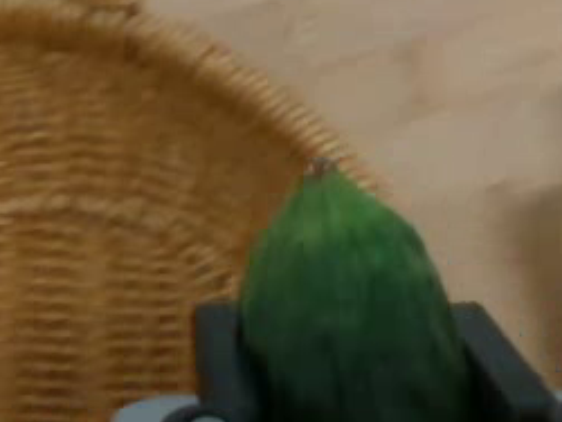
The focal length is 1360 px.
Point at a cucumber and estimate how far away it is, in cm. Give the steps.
Location: (345, 317)
Endpoints: (265, 404), (463, 362)
Apparent size = √((463 - 265)² + (404 - 362)²) = 202 px
Real size ≈ 2.5 cm
Distance = focal length · real size / apparent size = 1360 · 2.5 / 202 = 16.8 cm
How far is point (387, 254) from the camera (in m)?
0.176
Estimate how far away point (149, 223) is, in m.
0.398
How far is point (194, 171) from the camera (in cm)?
39.0
